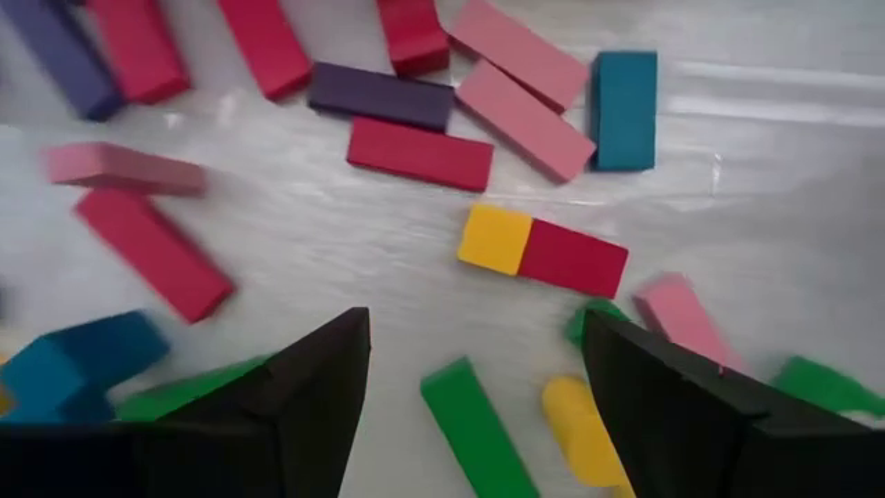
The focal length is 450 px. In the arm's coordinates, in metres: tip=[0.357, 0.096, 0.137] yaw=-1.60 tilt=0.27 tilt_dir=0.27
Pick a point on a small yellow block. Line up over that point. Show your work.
Small yellow block: at (499, 227)
Spot straight below the gripper: (481, 264)
Offset right in the picture ≈ 0.008 m
Offset up in the picture ≈ 0.018 m
Picture right, in the arm's axes = (cos(yaw), sin(yaw)) = (cos(-1.60), sin(-1.60)) = (-0.029, -1.000)
Picture up, in the arm's axes = (-sin(yaw), cos(yaw)) = (1.000, -0.029)
Move = offset right · picture right + offset up · picture up = 0.008 · (-0.029, -1.000) + 0.018 · (1.000, -0.029) = (0.018, -0.009) m
Goal = tip + move = (0.357, 0.096) + (0.018, -0.009) = (0.375, 0.087) m
Length of the move = √(0.018² + (-0.009)²) = 0.02012 m
Lined up to begin with (within 0.02 m)? 0.02012 ≥ 0.02, so no
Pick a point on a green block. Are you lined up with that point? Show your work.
Green block: at (452, 393)
Spot straight below the gripper: (481, 264)
Offset right in the picture ≈ -0.014 m
Offset up in the picture ≈ -0.072 m
Picture right, in the arm's axes = (cos(yaw), sin(yaw)) = (cos(-1.60), sin(-1.60)) = (-0.029, -1.000)
Picture up, in the arm's axes = (-sin(yaw), cos(yaw)) = (1.000, -0.029)
Move = offset right · picture right + offset up · picture up = -0.014 · (-0.029, -1.000) + (-0.072) · (1.000, -0.029) = (-0.072, 0.016) m
Goal = tip + move = (0.357, 0.096) + (-0.072, 0.016) = (0.285, 0.112) m
Length of the move = √((-0.072)² + 0.016²) = 0.074 m
Lined up (within 0.02 m)? 0.074 ≥ 0.02, so no
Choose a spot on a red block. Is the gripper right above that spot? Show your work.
Red block: at (404, 151)
Spot straight below the gripper: (481, 264)
Offset right in the picture ≈ -0.041 m
Offset up in the picture ≈ 0.057 m
Picture right, in the arm's axes = (cos(yaw), sin(yaw)) = (cos(-1.60), sin(-1.60)) = (-0.029, -1.000)
Picture up, in the arm's axes = (-sin(yaw), cos(yaw)) = (1.000, -0.029)
Move = offset right · picture right + offset up · picture up = -0.041 · (-0.029, -1.000) + 0.057 · (1.000, -0.029) = (0.058, 0.039) m
Goal = tip + move = (0.357, 0.096) + (0.058, 0.039) = (0.415, 0.135) m
Length of the move = √(0.058² + 0.039²) = 0.070 m
Lined up (within 0.02 m)? 0.070 ≥ 0.02, so no
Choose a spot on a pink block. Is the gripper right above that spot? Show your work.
Pink block: at (551, 144)
Spot straight below the gripper: (481, 264)
Offset right in the picture ≈ 0.035 m
Offset up in the picture ≈ 0.060 m
Picture right, in the arm's axes = (cos(yaw), sin(yaw)) = (cos(-1.60), sin(-1.60)) = (-0.029, -1.000)
Picture up, in the arm's axes = (-sin(yaw), cos(yaw)) = (1.000, -0.029)
Move = offset right · picture right + offset up · picture up = 0.035 · (-0.029, -1.000) + 0.060 · (1.000, -0.029) = (0.059, -0.037) m
Goal = tip + move = (0.357, 0.096) + (0.059, -0.037) = (0.416, 0.059) m
Length of the move = √(0.059² + (-0.037)²) = 0.070 m
Lined up (within 0.02 m)? 0.070 ≥ 0.02, so no
